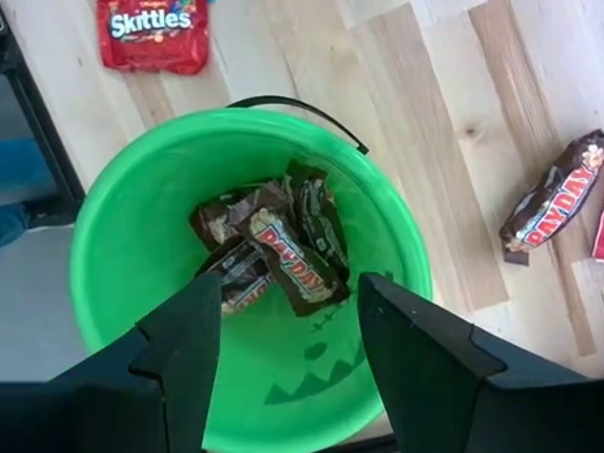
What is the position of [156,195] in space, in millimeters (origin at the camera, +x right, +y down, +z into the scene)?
(-81, -17, 229)

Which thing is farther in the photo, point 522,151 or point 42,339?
point 42,339

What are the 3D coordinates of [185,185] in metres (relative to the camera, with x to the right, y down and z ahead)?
(-0.071, -0.025, 0.251)

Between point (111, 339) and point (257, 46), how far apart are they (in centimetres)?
21.2

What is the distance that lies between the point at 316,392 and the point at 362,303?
0.14 m

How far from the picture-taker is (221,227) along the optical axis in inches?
11.38

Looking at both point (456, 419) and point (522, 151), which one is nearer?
point (456, 419)

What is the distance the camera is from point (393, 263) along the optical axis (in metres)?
0.20

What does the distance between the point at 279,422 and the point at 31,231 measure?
1.30m

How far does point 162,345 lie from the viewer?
0.215ft

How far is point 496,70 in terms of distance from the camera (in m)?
0.28

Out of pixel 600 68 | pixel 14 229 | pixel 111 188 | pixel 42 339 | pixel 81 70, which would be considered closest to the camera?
pixel 111 188

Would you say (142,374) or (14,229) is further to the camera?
(14,229)

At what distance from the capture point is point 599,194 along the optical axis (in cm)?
29.3

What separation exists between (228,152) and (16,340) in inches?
58.36

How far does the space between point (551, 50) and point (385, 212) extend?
0.19 meters

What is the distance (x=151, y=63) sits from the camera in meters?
0.29

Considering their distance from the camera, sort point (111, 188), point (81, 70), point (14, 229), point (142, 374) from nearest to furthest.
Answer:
1. point (142, 374)
2. point (111, 188)
3. point (81, 70)
4. point (14, 229)

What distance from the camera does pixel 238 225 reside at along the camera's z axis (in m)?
0.26

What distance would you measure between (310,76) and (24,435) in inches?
11.42

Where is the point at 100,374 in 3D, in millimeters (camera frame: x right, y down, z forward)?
(-28, 20, 56)

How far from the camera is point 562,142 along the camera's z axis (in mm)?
291

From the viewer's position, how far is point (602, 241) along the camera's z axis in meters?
0.30
